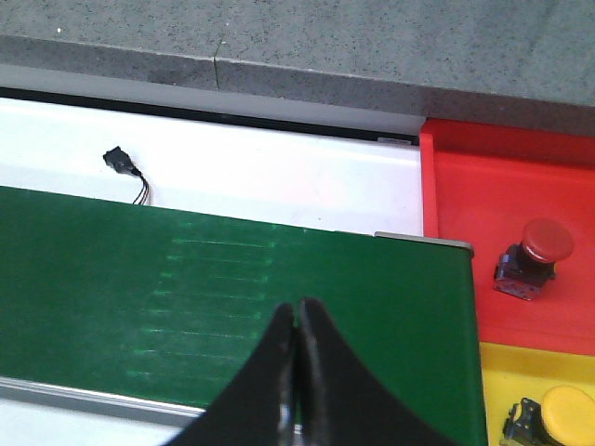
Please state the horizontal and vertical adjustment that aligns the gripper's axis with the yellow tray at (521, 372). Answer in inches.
right by 7.0 and down by 6.9

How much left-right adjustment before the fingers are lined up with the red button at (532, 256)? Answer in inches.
right by 7.3

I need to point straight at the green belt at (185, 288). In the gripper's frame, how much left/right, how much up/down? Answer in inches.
left by 3.2 and down by 3.9

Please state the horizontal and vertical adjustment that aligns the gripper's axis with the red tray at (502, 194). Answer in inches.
right by 8.4 and down by 3.1

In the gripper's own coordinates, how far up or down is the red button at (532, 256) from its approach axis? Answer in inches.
down by 3.4

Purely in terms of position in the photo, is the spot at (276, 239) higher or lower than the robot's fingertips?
Higher.

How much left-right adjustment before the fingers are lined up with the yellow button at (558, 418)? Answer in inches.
right by 6.3

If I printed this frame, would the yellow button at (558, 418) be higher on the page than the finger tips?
No.

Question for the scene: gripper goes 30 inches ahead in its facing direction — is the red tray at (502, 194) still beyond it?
No.

